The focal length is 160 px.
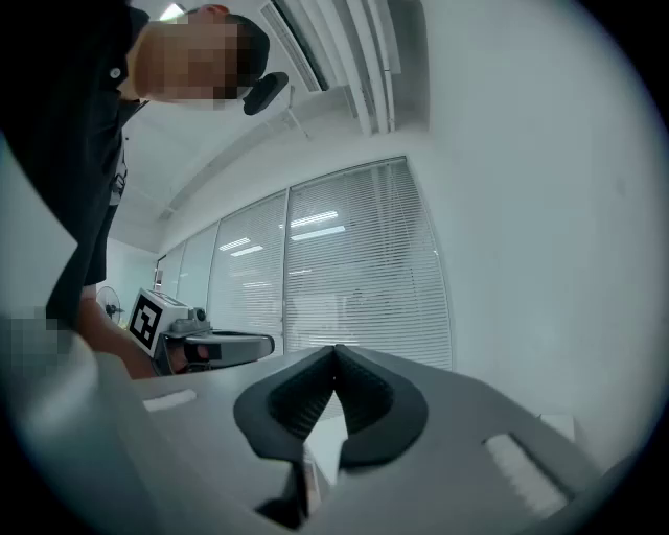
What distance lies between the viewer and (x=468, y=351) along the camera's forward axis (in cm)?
66.7

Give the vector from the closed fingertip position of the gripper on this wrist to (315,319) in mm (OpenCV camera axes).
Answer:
(-127, 325, 954)

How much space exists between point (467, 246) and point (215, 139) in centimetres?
334.0

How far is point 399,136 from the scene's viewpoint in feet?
3.978

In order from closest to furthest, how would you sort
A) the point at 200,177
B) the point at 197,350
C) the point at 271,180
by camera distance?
1. the point at 197,350
2. the point at 271,180
3. the point at 200,177

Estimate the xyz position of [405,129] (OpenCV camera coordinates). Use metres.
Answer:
(0.710, -1.370, 1.219)

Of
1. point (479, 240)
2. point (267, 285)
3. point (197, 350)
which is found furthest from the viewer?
point (267, 285)

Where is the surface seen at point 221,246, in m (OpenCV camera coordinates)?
(-1.388, -0.232, 1.689)

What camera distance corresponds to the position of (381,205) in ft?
3.670

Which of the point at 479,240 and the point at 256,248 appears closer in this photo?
the point at 479,240

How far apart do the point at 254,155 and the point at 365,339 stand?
286.6 centimetres

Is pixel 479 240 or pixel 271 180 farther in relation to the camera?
pixel 271 180

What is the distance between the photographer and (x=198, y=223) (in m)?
2.180

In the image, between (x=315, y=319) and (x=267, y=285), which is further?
(x=267, y=285)

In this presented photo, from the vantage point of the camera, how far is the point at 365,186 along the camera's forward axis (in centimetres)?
120.4

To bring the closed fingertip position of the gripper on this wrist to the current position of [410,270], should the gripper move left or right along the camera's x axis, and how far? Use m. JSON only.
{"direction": "right", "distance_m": 0.488}

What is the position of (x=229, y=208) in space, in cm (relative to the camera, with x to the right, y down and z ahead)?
(-140.9, -76.0, 183.0)

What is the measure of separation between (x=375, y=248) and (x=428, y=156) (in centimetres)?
96.5

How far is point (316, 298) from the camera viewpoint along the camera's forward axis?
1098mm

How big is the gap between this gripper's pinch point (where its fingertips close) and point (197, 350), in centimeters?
14.6

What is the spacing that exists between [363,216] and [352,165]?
1.756 feet

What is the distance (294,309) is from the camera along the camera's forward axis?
112.9 centimetres

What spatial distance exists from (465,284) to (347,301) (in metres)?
0.753

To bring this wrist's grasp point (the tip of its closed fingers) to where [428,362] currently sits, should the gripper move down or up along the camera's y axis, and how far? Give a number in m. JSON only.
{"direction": "down", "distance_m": 0.522}

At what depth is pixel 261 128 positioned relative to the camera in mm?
1853

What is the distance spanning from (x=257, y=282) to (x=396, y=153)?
1.685 meters

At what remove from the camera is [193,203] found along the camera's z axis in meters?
2.580
